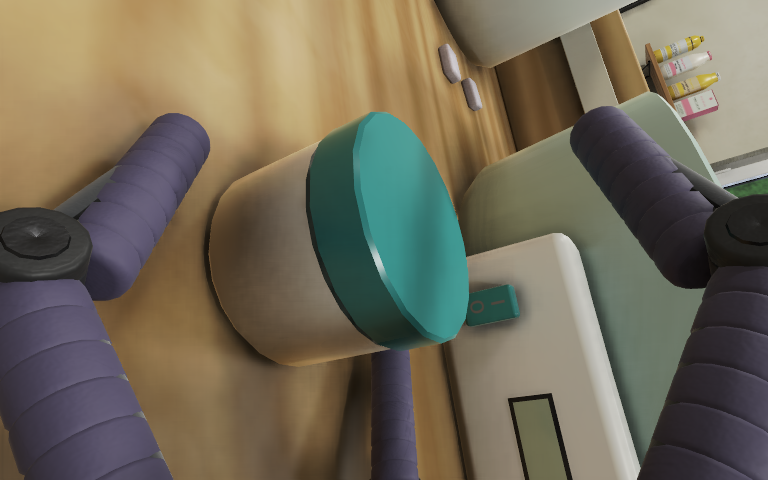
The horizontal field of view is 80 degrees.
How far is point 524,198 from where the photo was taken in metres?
0.28

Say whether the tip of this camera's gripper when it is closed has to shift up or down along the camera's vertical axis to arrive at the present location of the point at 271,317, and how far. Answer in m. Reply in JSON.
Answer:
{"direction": "down", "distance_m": 0.023}

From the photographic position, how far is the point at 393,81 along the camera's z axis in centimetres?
28.7

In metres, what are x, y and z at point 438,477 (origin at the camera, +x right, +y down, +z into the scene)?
(0.024, 0.102, 0.196)

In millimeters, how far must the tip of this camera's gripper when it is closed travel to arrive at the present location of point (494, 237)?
160

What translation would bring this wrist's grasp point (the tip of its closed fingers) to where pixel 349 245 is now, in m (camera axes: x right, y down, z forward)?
(-0.009, 0.006, -0.033)

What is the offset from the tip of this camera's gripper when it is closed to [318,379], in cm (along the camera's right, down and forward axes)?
(-2.3, 4.9, 1.6)

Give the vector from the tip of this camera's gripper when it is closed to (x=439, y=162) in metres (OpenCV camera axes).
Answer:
(0.038, -0.051, 0.194)

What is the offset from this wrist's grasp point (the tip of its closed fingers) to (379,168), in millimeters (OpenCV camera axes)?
(-3, -13, -22)

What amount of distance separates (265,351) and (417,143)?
7.4 cm

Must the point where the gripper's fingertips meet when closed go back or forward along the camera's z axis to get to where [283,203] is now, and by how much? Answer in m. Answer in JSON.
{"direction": "back", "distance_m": 0.022}

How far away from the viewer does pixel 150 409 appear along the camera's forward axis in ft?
0.32

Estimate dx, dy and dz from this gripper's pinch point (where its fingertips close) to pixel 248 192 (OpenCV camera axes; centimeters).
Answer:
(-3.7, -0.8, -1.1)

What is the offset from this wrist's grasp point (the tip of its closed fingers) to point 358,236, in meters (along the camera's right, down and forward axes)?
(-0.007, 0.004, -0.035)

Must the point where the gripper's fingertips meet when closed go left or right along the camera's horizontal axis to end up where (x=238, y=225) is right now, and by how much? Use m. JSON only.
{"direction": "left", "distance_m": 0.038}

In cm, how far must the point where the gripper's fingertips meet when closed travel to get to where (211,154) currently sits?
5.6

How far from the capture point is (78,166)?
98 mm

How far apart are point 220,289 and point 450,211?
0.07 m

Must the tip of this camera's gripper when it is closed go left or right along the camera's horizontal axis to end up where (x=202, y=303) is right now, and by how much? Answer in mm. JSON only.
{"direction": "left", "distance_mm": 48}

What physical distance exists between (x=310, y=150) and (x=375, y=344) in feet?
0.17
